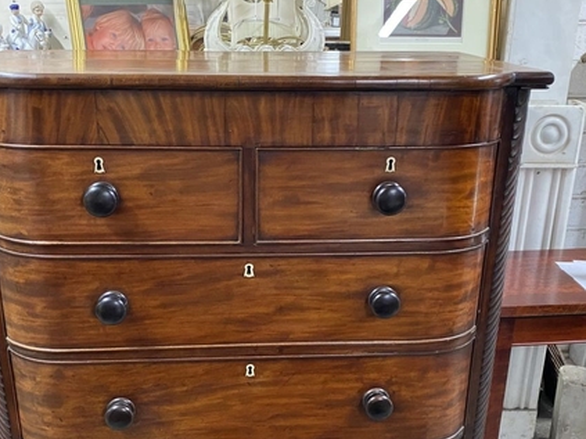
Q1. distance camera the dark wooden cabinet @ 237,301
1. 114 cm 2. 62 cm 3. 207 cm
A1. 3.

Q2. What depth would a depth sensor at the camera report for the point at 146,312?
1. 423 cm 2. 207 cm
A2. 2.

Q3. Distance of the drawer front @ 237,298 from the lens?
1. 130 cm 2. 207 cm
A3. 2.

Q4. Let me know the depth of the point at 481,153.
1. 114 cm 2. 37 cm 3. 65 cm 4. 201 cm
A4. 4.

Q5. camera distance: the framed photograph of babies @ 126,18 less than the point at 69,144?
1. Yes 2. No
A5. 2.

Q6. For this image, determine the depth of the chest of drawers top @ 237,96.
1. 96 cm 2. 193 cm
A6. 2.

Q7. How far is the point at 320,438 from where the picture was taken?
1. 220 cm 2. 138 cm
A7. 1.

